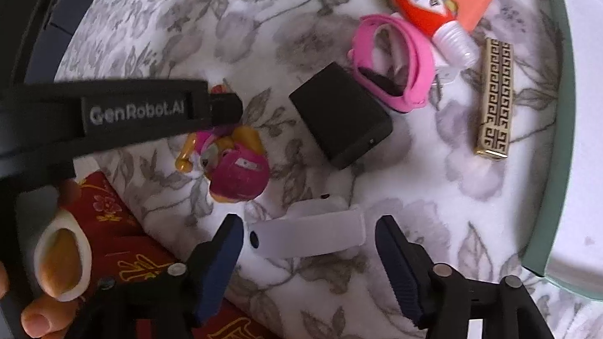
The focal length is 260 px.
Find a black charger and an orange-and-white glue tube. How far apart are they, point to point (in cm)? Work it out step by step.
Black charger: at (343, 118), depth ≈ 13.8 cm
Orange-and-white glue tube: at (420, 4), depth ≈ 11.9 cm
Gap in the image plane ≈ 7.8 cm
Depth gap = 13.8 - 11.9 = 1.9 cm
Straight-line distance = √(gap in the image plane² + depth gap²) = √(7.8² + 1.9²) = 8.0 cm
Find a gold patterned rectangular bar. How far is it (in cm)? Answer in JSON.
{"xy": [497, 70], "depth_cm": 12.6}
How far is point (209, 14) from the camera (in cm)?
23.5
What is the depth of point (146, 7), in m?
0.30
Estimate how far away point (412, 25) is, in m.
0.13
